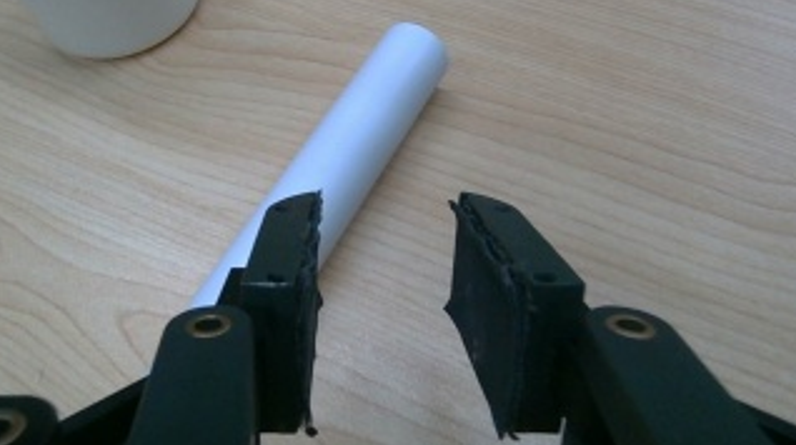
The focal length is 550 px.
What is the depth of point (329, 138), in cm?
16.4
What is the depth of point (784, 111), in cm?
17.9
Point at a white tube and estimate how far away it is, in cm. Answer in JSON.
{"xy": [336, 166], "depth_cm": 16.0}
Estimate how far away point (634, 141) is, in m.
0.178
